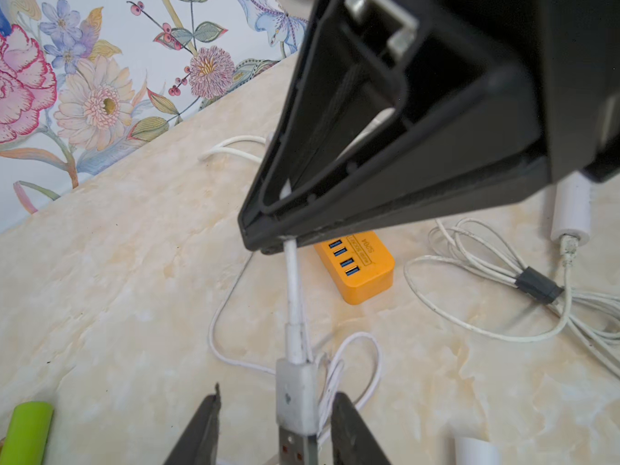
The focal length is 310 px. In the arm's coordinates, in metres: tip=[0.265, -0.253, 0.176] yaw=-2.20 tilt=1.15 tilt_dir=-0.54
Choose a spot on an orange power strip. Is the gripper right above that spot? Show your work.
Orange power strip: pixel (357, 259)
Going straight down, the gripper lands at: (278, 412)
Error right in the picture ≈ 0.044 m
Error up in the picture ≈ 0.135 m
Picture right, in the arm's axes = (cos(yaw), sin(yaw)) = (cos(-2.20), sin(-2.20)) = (-0.589, -0.808)
Picture up, in the arm's axes = (-sin(yaw), cos(yaw)) = (0.808, -0.589)
Move = error right × picture right + error up × picture up = 0.044 × (-0.589, -0.808) + 0.135 × (0.808, -0.589) = (0.083, -0.115) m
Target = tip + move = (0.265, -0.253) + (0.083, -0.115) = (0.348, -0.368) m
Length of the move = √(0.083² + (-0.115)²) = 0.142 m
Lined up (within 0.02 m)? 0.142 ≥ 0.02, so no
